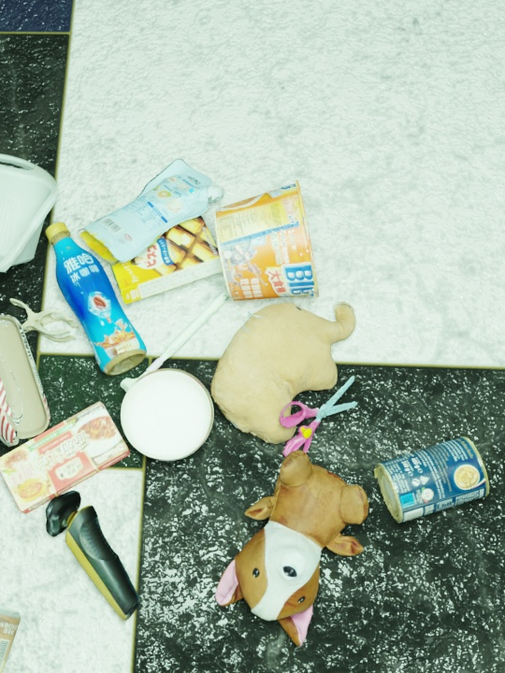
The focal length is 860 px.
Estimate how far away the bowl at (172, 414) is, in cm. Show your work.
Opposite edges: (119, 413), (214, 413)
Real size ≈ 11.7 cm
Size in pixels = 214 − 119 = 95 px
Distance = focal length × real size ÷ size in pixels = 860 × 11.7 ÷ 95 = 105.9 cm
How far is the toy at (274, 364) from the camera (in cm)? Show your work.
Opposite edges: (346, 303), (238, 429)
Real size ≈ 20.8 cm
Size in pixels = √((346 − 238)² + (429 − 303)²) = 166 px
Distance = focal length × real size ÷ size in pixels = 860 × 20.8 ÷ 166 = 107.8 cm
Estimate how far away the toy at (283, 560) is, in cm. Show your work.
Opposite edges: (338, 476), (253, 613)
Real size ≈ 18.6 cm
Size in pixels = √((338 − 253)² + (613 − 476)²) = 161 px
Distance = focal length × real size ÷ size in pixels = 860 × 18.6 ÷ 161 = 99.4 cm
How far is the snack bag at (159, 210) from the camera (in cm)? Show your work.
Opposite edges: (98, 255), (205, 175)
Real size ≈ 17.9 cm
Size in pixels = √((205 − 98)² + (255 − 175)²) = 134 px
Distance = focal length × real size ÷ size in pixels = 860 × 17.9 ÷ 134 = 114.9 cm
